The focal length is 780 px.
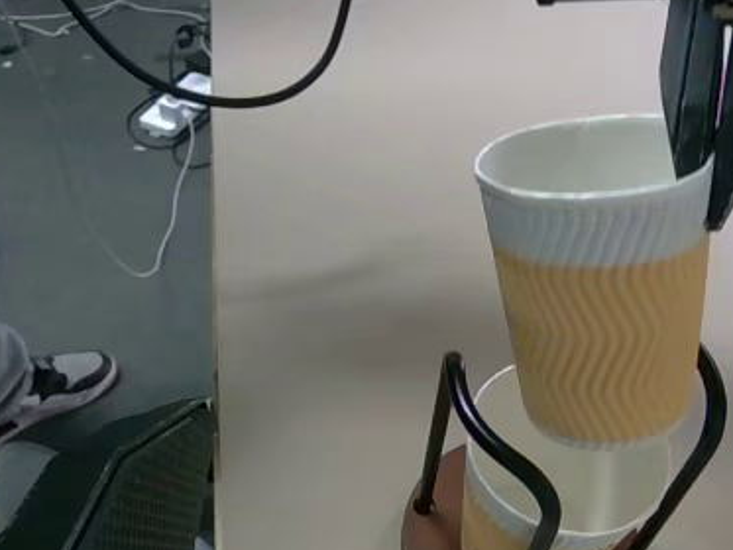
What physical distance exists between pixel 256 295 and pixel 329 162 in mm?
128

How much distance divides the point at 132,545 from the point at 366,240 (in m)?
0.400

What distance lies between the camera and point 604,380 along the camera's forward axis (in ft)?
0.707

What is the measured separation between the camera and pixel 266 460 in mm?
364

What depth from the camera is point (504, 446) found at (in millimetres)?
228

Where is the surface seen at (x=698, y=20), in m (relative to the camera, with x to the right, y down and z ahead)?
(0.088, -0.067, 0.207)

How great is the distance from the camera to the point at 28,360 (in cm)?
121.1

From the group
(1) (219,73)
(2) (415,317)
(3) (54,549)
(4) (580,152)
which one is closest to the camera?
(3) (54,549)

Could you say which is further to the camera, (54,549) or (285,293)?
(285,293)

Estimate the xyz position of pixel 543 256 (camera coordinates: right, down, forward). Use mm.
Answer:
(46, -5, 201)

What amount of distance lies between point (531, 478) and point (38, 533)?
0.586ft

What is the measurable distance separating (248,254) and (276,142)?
10.9cm

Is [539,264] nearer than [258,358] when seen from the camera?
Yes

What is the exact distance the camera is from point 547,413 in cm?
23.2

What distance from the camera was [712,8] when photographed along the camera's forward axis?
202 millimetres

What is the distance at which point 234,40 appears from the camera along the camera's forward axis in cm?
62.4

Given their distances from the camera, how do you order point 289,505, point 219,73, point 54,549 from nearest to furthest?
1. point 54,549
2. point 289,505
3. point 219,73

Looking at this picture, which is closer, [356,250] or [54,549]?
[54,549]

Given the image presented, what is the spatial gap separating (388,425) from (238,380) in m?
0.080

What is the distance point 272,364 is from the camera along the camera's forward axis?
40.3cm

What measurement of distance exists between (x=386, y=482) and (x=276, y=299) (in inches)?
5.02

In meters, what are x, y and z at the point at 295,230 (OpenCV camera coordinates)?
(-0.042, -0.026, 0.475)

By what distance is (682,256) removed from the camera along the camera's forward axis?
0.658ft
